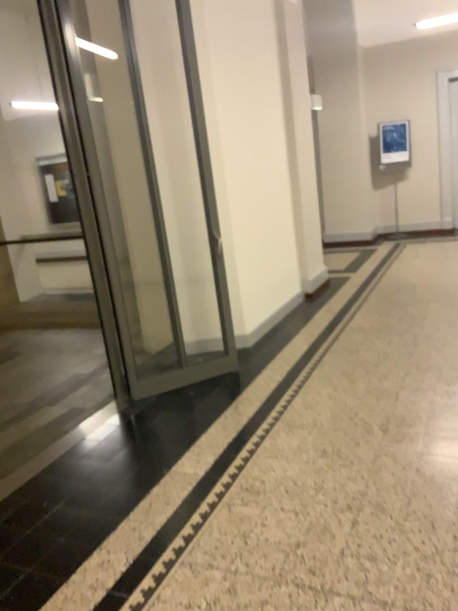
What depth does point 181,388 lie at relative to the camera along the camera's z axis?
3932 millimetres

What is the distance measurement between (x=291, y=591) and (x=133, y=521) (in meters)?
0.83

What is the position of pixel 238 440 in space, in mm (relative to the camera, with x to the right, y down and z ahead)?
(50, 759, 3104)

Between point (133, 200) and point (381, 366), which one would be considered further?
point (133, 200)

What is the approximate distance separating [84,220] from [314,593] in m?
2.62

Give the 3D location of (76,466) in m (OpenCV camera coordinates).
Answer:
(-0.84, 0.88, 3.04)

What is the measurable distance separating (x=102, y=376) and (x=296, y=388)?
1.69 m

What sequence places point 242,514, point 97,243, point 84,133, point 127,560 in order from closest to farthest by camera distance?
point 127,560 < point 242,514 < point 84,133 < point 97,243

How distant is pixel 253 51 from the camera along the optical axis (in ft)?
15.8

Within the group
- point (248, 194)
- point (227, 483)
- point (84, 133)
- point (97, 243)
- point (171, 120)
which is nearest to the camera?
point (227, 483)

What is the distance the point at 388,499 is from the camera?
7.94 feet

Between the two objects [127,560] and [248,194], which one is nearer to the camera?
[127,560]

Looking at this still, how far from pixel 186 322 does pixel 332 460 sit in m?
2.03

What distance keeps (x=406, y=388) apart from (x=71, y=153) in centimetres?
258

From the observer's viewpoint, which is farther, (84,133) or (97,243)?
(97,243)

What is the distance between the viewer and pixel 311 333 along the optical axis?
466 centimetres

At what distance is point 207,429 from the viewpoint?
327 centimetres

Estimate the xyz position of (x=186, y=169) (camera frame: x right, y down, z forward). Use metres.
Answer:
(-0.33, -1.08, 4.35)

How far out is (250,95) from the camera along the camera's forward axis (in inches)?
190

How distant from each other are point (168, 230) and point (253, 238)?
0.80 metres

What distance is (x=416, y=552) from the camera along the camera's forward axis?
2.09 meters

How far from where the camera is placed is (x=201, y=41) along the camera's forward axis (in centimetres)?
405

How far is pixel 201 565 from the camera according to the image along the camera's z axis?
7.11ft
